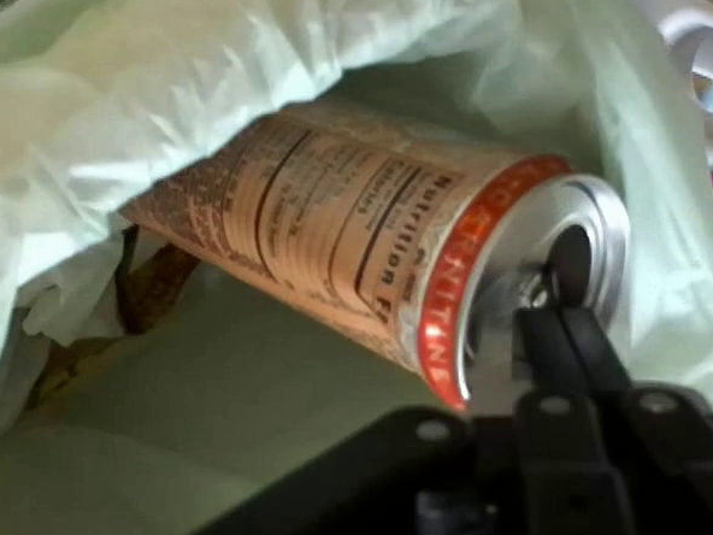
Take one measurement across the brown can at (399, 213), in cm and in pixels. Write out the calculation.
Real span ~ 4.6 cm
Endpoints: (333, 328), (447, 132)
Span in pixels = sqrt((447 - 333)**2 + (328 - 132)**2) = 227 px
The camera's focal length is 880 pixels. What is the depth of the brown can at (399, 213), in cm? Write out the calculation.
Distance = focal length * real span / span in pixels = 880 * 4.6 / 227 = 17.8 cm
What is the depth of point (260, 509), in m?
0.104
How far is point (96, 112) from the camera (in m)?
0.134
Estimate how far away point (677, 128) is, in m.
0.172
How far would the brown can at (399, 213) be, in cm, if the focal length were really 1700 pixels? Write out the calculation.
Distance = focal length * real span / span in pixels = 1700 * 4.6 / 227 = 34.4 cm
